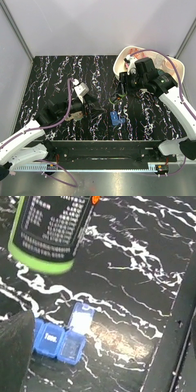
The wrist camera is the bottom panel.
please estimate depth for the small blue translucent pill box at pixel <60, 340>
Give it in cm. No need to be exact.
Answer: Roughly 41 centimetres from the viewpoint.
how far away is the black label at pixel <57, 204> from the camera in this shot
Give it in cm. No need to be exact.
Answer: About 20 centimetres from the camera.
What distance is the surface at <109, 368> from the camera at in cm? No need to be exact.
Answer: Estimated at 43 centimetres.
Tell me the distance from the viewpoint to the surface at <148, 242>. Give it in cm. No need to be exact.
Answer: Approximately 56 centimetres.
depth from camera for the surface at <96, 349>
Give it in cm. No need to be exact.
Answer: Around 44 centimetres.
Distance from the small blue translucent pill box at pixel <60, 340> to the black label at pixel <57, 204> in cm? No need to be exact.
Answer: Roughly 24 centimetres in a straight line.
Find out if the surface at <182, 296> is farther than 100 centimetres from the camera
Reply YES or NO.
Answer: NO.
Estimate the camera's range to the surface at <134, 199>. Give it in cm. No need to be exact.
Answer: 61 centimetres or so.
